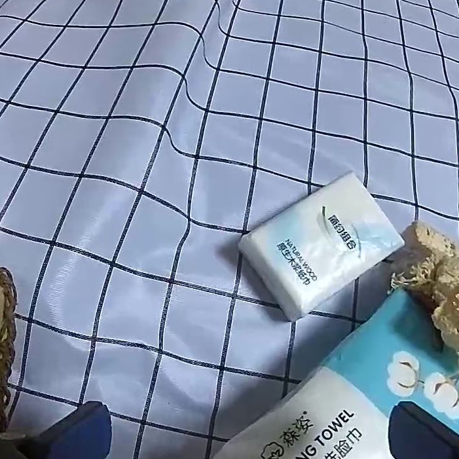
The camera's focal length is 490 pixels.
Input: How wide is the white tissue pack at pixel <333, 235>, so I know how far to open the claw?
Output: Around 2.0 inches.
